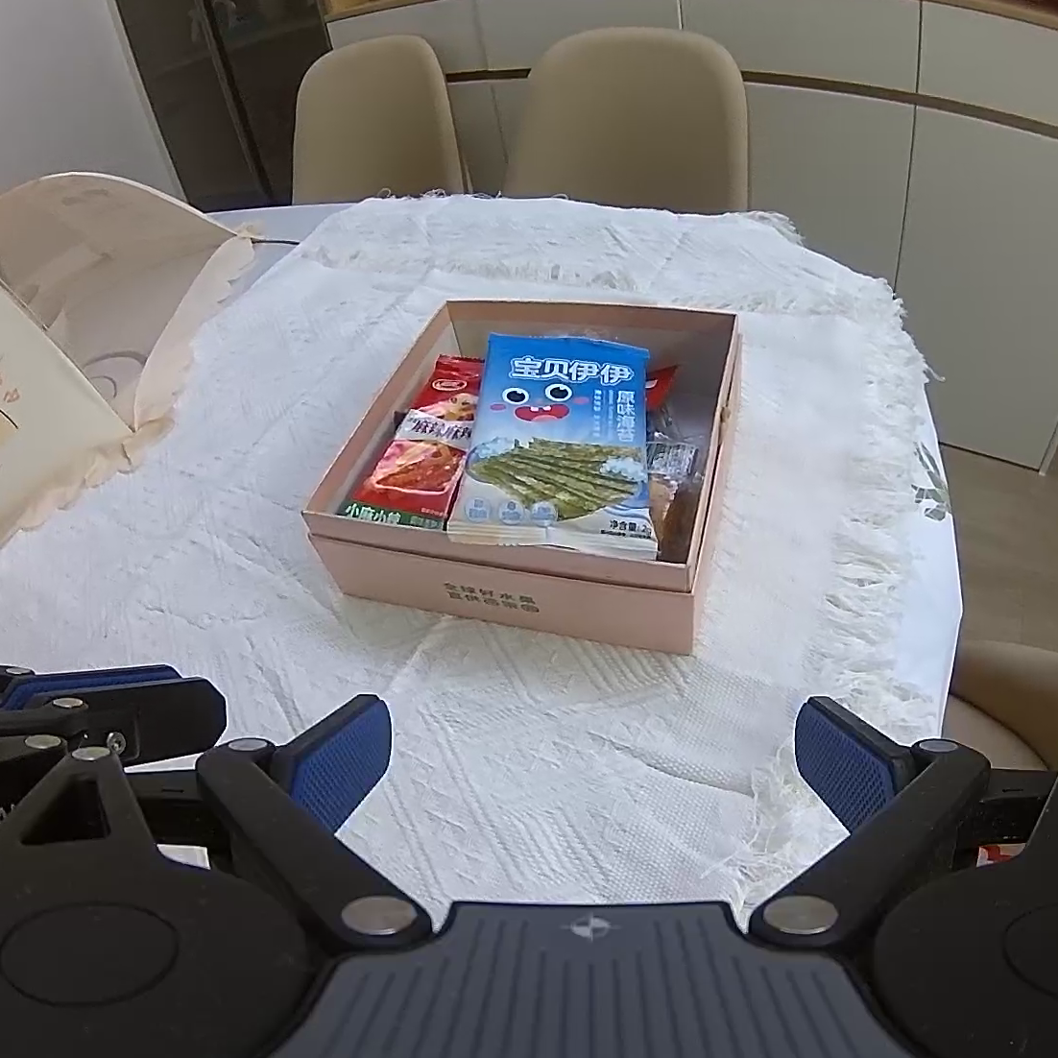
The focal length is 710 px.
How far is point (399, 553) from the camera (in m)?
0.331
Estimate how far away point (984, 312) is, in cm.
117.0
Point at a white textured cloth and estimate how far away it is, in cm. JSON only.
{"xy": [556, 768], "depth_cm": 30.4}
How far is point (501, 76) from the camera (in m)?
1.199
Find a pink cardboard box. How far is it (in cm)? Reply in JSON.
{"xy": [523, 586], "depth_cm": 32.3}
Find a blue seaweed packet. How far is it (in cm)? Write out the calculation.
Position in the image: (556, 461)
Endpoints: (472, 434), (645, 451)
Size in the image = √((645 - 472)² + (451 - 434)²) = 174 px
Real size ≈ 8.2 cm
Depth = focal length × real size / size in the image = 710 × 8.2 / 174 = 33.5 cm
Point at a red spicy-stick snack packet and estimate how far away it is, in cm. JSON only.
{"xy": [412, 487], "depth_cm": 35.7}
